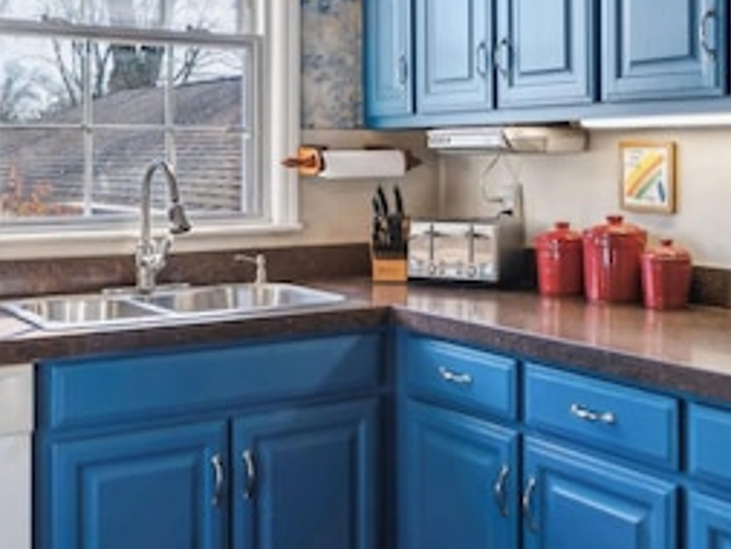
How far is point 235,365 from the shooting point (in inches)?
97.6

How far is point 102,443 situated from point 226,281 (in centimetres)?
86

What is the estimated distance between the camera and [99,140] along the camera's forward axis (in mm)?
2984

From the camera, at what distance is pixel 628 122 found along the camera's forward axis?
2.62m

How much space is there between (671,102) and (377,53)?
1.15 m

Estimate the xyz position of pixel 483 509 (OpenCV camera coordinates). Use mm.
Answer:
(259, 513, 2463)

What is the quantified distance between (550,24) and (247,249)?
1103 millimetres

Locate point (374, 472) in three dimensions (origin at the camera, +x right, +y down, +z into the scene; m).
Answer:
(0.02, 0.48, 2.72)

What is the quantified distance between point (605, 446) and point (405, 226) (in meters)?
1.15

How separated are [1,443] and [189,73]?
1.31 m

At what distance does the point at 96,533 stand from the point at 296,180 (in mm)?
1260

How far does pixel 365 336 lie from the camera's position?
267 centimetres

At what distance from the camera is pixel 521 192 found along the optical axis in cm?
325

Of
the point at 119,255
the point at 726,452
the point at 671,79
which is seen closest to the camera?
the point at 726,452

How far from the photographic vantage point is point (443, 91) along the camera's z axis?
300 cm

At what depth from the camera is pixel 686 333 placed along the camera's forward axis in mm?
2271

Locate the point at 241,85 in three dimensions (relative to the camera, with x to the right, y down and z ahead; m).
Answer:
(-0.38, -0.57, 3.21)

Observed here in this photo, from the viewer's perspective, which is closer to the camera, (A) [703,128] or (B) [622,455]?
(B) [622,455]

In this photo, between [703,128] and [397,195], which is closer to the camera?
[703,128]

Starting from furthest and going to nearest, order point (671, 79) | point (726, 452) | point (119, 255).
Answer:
point (119, 255), point (671, 79), point (726, 452)

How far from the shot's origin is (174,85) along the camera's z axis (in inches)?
122

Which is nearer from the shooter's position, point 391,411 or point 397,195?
point 391,411

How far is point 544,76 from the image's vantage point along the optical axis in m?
2.66
